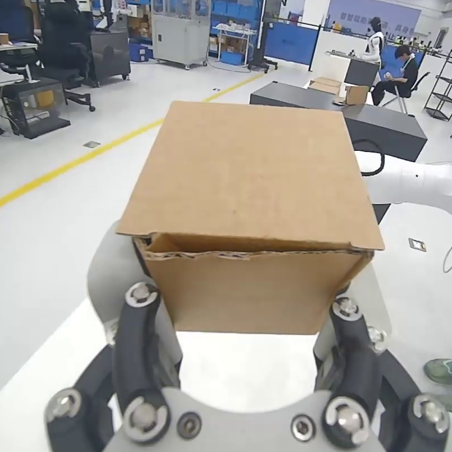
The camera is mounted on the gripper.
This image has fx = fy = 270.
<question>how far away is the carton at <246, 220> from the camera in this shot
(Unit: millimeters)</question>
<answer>82 mm</answer>
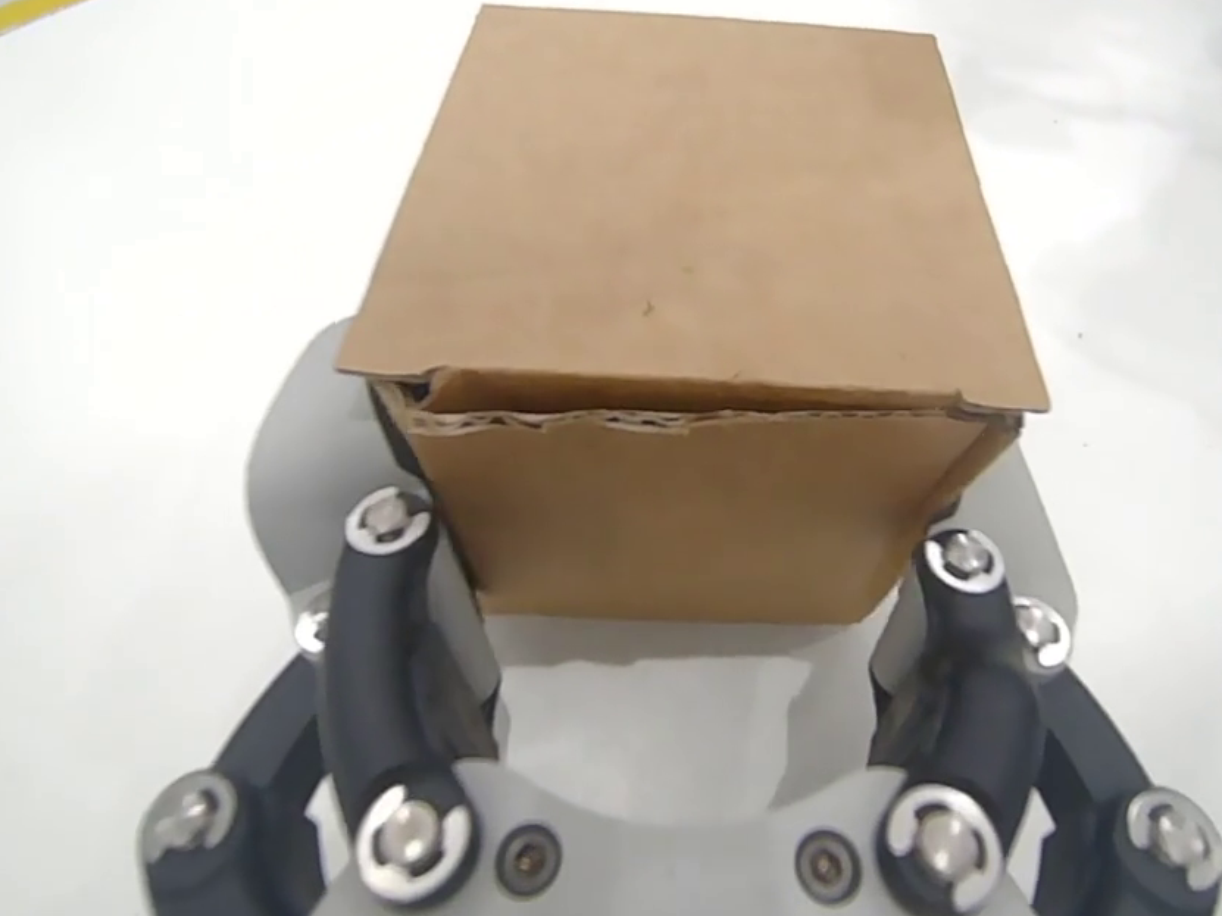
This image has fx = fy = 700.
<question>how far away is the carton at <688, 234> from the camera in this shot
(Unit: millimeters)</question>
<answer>96 mm</answer>
